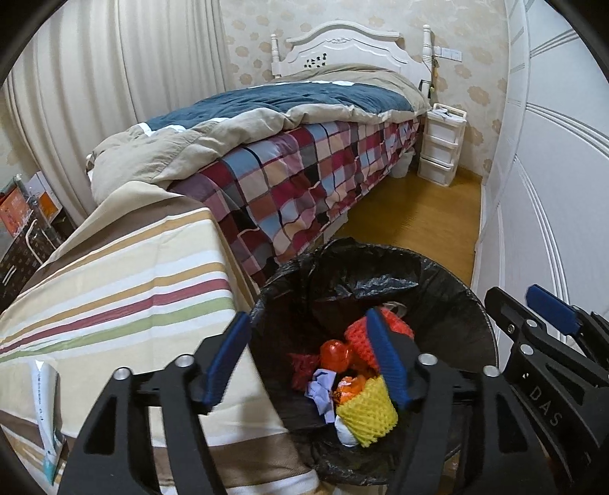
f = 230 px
Query: how much farther is the spot at (x=396, y=297) compared to the crumpled purple paper at (x=322, y=390)
Give it in centimeters.
Result: 4.0
Query: how much farther is the checked cover at (x=305, y=168) compared to the striped cloth at (x=126, y=282)
Give it in centimeters.
Result: 40.7
Query: how much farther is the spot at (x=255, y=245) compared to the spot at (x=177, y=189)
Give it in centimeters.
Result: 18.1
Query: how much farther is the spot at (x=383, y=63) compared to the spot at (x=218, y=293)
Give it in centimeters.
Result: 113.5
Query: how much farther is the black bag at (x=449, y=282) compared to the spot at (x=233, y=401)
Give it in centimeters.
Result: 13.8
Query: how far between the checked cover at (x=305, y=168) and the spot at (x=218, y=293)
Give it in centimeters.
Result: 49.7
Query: camera to the spot at (x=471, y=205) distance pls
Give it in centimeters.
Result: 128.9
Query: The black bag at (x=449, y=282) to the striped cloth at (x=126, y=282), how far? Give it in centimeters.
Result: 36.4
